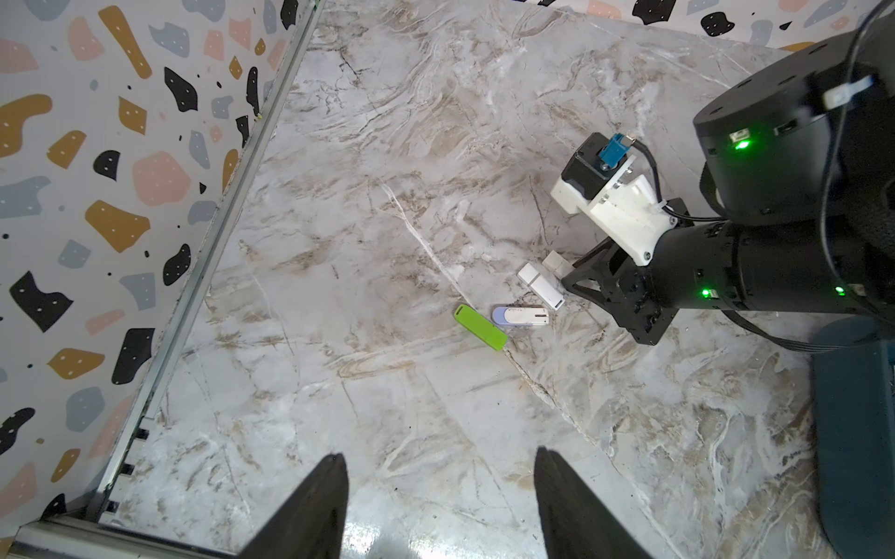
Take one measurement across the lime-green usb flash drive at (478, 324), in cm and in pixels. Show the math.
Physical size: about 5.8 cm
Endpoints: (457, 308), (504, 344)
Apparent size = sqrt((504 - 457)^2 + (344 - 308)^2) = 59 px
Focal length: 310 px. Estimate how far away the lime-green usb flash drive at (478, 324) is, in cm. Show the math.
Distance from the camera = focal length * physical size / apparent size = 310 * 5.8 / 59 = 30.5 cm
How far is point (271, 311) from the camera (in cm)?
32.3
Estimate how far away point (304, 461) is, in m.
0.29
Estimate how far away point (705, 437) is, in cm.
30.5
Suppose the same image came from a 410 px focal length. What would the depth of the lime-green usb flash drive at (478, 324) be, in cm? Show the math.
Distance from the camera = focal length * physical size / apparent size = 410 * 5.8 / 59 = 40.3 cm
